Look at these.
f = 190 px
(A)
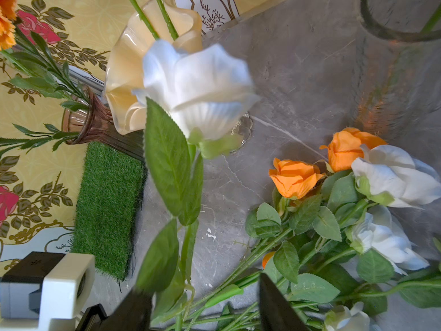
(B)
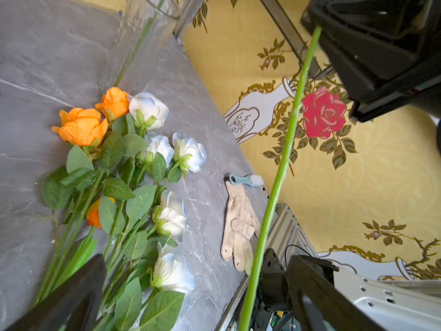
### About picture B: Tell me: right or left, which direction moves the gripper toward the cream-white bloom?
left

